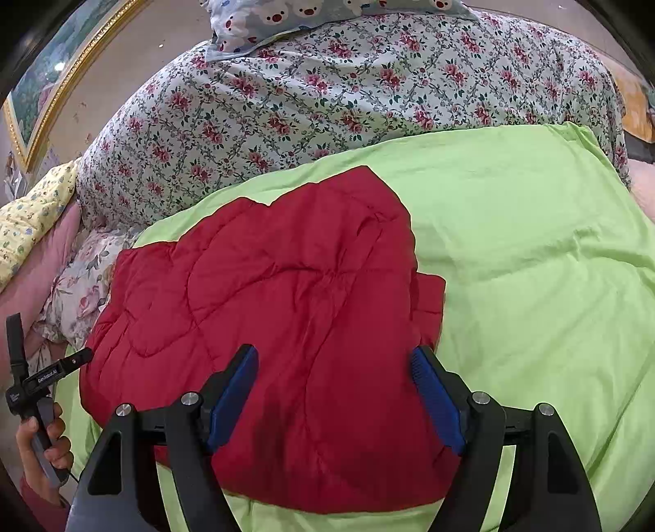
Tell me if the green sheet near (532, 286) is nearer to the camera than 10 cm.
Nope
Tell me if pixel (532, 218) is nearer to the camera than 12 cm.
Nope
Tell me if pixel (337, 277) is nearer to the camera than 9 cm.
Nope
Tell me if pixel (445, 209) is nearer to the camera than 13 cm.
Nope
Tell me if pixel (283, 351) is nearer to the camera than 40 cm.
Yep
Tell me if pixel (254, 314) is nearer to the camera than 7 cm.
Nope
